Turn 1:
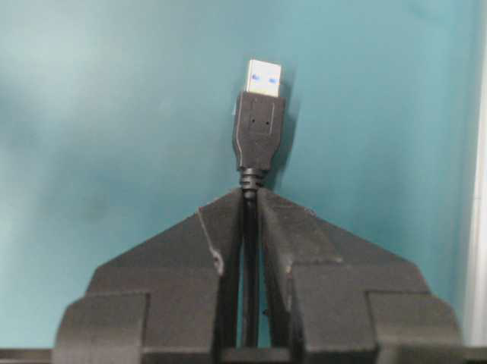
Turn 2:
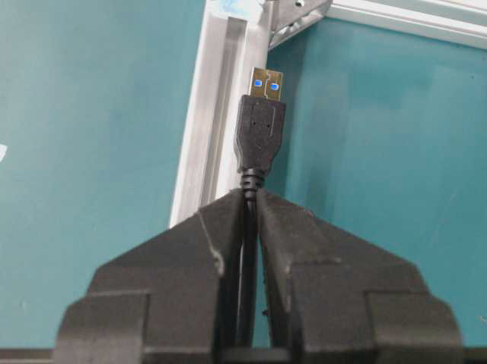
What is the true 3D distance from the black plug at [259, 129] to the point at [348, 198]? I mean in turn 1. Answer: 3.7cm
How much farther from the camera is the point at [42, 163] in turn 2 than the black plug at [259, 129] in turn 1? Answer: 5.3cm
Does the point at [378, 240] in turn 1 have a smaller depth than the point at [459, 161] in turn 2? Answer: yes
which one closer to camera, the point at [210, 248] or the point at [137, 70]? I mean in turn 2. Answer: the point at [210, 248]
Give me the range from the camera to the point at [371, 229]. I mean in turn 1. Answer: 16.0cm
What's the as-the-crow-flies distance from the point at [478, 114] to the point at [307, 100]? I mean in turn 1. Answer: 5.6cm
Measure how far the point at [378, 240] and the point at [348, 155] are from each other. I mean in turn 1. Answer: 3.0cm
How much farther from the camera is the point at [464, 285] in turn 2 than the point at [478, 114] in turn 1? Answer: 6.1cm
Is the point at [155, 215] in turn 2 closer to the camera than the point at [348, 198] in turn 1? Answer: no
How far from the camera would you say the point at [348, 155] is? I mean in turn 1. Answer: 16.5cm
